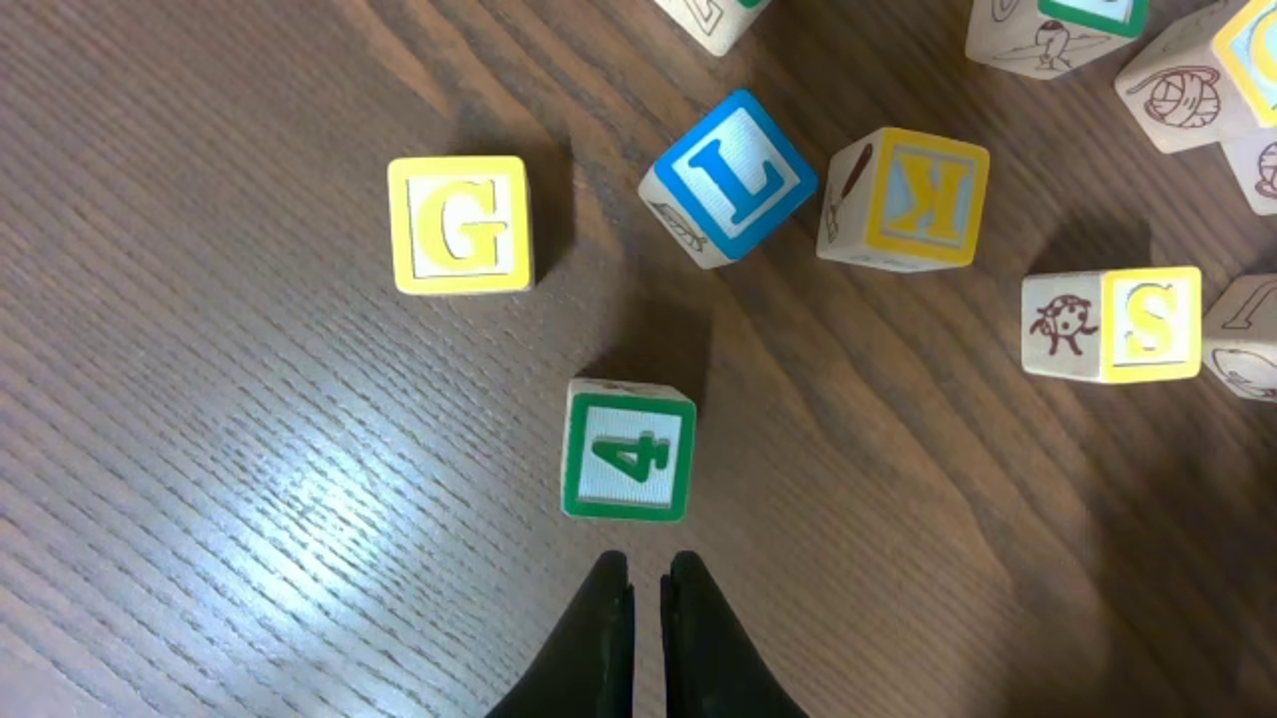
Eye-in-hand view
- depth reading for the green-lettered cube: 6 inches
